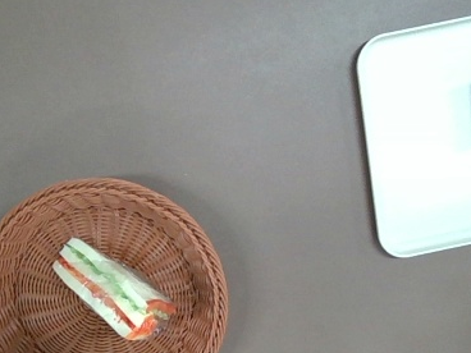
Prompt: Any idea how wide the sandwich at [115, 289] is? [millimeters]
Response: The sandwich at [115, 289]: about 59 millimeters.

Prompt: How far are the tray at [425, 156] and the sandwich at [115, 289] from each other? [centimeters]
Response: Roughly 40.0 centimeters.

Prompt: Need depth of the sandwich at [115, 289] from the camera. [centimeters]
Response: It's roughly 52.3 centimeters from the lens.

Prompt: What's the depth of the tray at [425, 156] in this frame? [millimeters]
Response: Maybe 595 millimeters.

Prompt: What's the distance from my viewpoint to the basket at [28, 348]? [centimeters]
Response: The camera is 61.8 centimeters from the basket at [28, 348].

